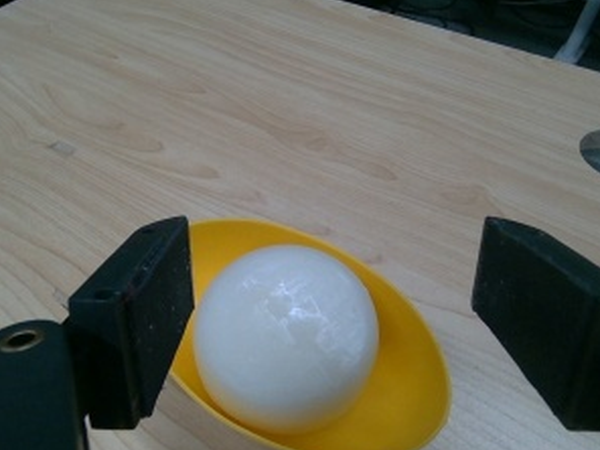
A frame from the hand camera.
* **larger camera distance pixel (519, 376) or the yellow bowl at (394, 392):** Pixel (519, 376)
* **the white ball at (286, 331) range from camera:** 14.3 centimetres
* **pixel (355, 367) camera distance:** 14.2 centimetres
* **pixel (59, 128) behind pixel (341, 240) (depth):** 7.2 centimetres
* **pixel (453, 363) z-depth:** 20.1 centimetres
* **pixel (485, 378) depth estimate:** 19.7 centimetres
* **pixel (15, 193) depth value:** 28.1 centimetres
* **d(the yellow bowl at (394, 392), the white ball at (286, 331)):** 4.7 centimetres
